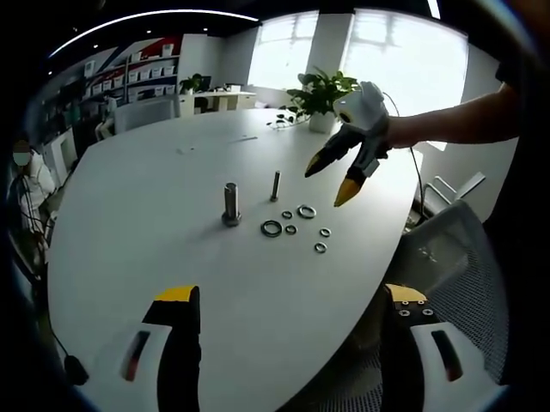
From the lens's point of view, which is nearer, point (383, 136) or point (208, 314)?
point (208, 314)

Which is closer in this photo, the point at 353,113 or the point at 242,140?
the point at 353,113

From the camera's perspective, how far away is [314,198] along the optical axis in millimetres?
382

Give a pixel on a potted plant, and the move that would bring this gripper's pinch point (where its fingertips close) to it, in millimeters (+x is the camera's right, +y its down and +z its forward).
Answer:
[322, 90], offset (183, -646, 625)

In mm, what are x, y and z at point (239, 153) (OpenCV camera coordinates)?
(-133, -168, 505)

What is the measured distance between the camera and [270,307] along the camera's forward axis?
0.189 metres

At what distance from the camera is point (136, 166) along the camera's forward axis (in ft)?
1.232

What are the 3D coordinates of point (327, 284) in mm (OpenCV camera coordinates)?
(58, 100, 226)

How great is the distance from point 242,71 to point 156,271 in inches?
177.66

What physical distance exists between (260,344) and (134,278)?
18.2 cm

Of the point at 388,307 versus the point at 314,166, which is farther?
the point at 314,166

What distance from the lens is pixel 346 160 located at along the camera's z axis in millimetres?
618

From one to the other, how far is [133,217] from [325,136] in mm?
859

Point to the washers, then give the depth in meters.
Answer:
(272,228), 0.291 meters

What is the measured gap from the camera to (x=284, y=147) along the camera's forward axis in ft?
1.981

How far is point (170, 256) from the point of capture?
0.695 ft

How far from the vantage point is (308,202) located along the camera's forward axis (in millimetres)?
367

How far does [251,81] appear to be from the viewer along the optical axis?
126.09 inches

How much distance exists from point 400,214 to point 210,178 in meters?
0.467
